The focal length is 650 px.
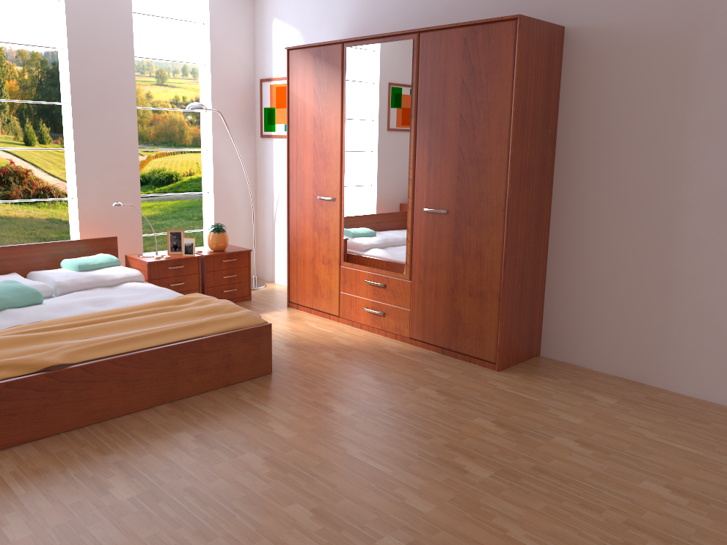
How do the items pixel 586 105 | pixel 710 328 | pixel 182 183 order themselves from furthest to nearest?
pixel 182 183 → pixel 586 105 → pixel 710 328

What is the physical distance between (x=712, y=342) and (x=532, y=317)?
3.27 feet

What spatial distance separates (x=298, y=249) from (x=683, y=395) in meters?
2.83

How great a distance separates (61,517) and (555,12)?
3.55 m

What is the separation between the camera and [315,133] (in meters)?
4.73

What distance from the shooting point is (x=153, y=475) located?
101 inches

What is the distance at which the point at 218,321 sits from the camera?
357 centimetres

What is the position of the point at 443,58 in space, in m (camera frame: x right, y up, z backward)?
(0.47, 1.26, -3.83)

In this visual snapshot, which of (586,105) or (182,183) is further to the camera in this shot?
(182,183)

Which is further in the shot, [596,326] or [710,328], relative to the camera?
[596,326]

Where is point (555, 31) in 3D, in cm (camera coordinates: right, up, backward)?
(109, 137, -369)

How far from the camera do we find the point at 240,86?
5.83 m

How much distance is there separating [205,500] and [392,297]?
2234 millimetres

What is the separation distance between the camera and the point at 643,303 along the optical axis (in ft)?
11.9

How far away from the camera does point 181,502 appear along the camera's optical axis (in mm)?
2388

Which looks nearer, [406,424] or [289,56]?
[406,424]

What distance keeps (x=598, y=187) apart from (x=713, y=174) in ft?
2.01

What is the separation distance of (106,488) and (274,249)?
3719mm

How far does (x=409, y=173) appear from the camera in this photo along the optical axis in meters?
4.13

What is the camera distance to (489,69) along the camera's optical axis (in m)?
3.62

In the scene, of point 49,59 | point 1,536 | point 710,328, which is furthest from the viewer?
point 49,59

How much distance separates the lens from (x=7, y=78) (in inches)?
251

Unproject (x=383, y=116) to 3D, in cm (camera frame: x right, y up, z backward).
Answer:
(13, 102, -423)
